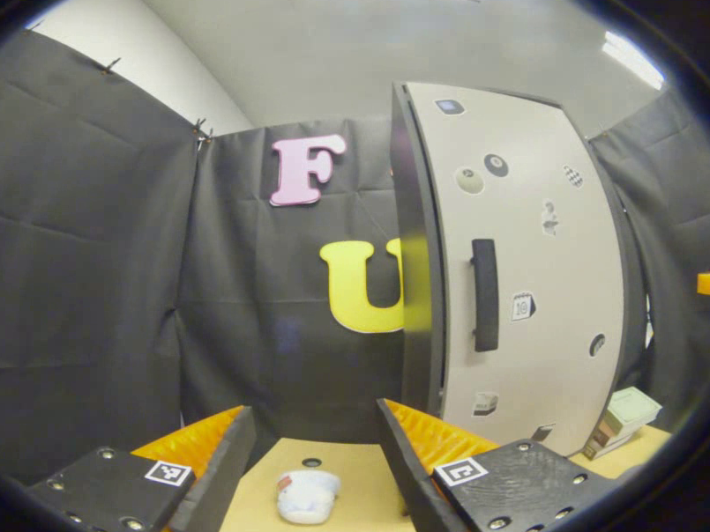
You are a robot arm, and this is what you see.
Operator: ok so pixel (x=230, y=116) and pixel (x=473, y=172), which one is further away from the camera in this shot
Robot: Pixel (x=230, y=116)
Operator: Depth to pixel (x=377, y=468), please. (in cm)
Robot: 60.7 cm
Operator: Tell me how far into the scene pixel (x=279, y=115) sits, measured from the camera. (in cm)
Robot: 241.0 cm
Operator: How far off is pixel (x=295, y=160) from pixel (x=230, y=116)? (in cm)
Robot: 166.6 cm
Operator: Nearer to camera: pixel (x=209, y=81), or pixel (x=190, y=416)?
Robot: Pixel (x=190, y=416)
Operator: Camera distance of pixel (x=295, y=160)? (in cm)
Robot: 103.2 cm
